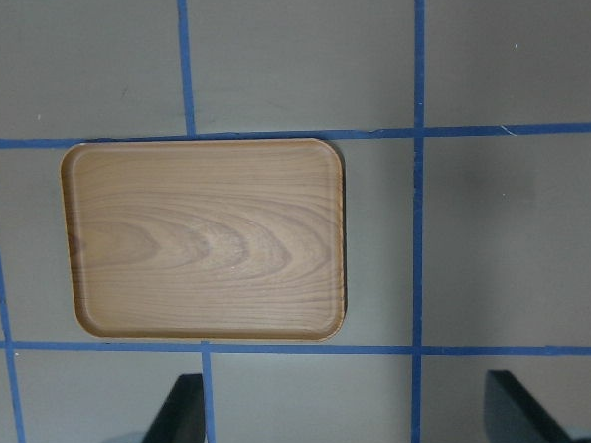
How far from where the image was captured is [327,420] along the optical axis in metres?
0.538

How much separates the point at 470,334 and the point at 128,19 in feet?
1.638

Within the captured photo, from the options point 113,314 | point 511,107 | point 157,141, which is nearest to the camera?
point 511,107

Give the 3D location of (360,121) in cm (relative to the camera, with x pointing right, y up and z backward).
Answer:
(6.8, 10.4, -48.0)

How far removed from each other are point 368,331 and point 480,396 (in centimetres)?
14.7

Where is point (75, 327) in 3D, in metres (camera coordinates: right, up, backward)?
(-0.258, -0.125, -0.548)

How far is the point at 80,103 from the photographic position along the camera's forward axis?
50.5 centimetres

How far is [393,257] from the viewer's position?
50.0 cm

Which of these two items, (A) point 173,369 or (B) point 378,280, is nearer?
(B) point 378,280

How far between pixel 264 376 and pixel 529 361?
11.72 inches

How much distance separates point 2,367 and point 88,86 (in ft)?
1.164

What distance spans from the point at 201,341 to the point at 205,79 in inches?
11.51

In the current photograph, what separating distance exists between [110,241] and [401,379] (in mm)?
365

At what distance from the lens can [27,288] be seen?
21.49 inches

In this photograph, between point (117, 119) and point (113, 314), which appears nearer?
point (117, 119)

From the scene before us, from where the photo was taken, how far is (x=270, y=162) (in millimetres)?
495

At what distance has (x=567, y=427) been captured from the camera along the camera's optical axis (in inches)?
20.15

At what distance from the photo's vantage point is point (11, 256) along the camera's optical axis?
541 mm

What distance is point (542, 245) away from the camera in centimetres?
48.3

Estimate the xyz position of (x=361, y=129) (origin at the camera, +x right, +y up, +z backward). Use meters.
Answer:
(0.069, 0.096, -0.481)

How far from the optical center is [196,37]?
0.482 meters

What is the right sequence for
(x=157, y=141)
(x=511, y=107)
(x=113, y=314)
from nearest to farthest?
(x=511, y=107) → (x=157, y=141) → (x=113, y=314)

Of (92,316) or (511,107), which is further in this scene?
(92,316)
